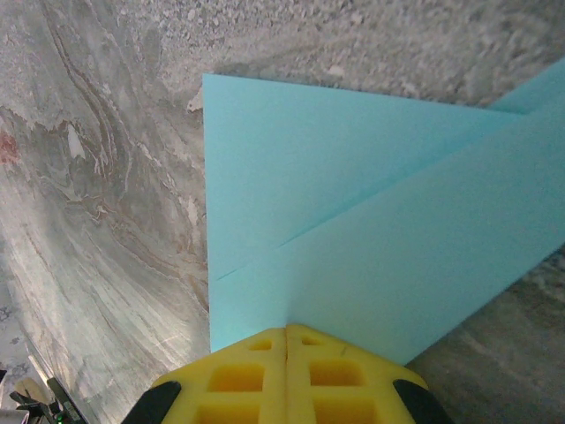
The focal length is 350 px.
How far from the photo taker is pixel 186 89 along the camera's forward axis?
99 mm

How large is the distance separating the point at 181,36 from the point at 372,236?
0.246 ft

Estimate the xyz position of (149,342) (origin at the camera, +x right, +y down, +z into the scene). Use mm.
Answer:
(-68, 66, 174)

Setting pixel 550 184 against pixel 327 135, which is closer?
pixel 550 184

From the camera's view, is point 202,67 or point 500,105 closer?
point 500,105

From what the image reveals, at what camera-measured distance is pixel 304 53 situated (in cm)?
6.9

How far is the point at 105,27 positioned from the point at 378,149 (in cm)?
11.5

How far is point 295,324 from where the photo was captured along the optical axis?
90mm

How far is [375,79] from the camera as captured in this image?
0.061 metres

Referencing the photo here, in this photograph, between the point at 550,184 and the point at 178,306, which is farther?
the point at 178,306

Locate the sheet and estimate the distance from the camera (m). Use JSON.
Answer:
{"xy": [353, 221], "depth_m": 0.071}

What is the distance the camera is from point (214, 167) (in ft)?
0.324

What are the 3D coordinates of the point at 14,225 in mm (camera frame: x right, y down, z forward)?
(-297, 15, 376)

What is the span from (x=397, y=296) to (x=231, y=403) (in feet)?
0.120

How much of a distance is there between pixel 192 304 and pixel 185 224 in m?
0.033

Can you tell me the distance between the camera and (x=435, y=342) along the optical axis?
0.065 metres

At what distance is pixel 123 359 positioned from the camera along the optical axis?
0.710ft

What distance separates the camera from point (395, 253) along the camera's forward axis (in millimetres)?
66
